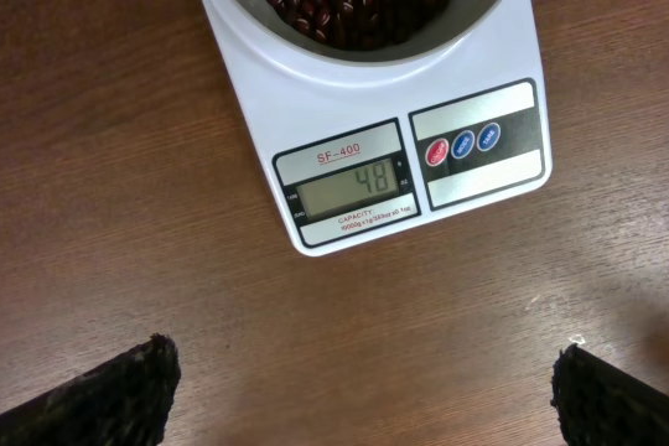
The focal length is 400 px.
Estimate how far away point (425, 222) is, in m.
0.23
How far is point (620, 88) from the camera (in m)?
0.23
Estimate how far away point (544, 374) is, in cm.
28.0
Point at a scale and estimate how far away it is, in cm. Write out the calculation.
Position in the image: (399, 131)
Endpoints: (251, 131), (537, 44)
Size in the image = √((537 - 251)² + (131 - 44)²) = 299 px
Physical size ≈ 15.2 cm
Depth = focal length · physical size / size in the image = 400 · 15.2 / 299 = 20.3 cm
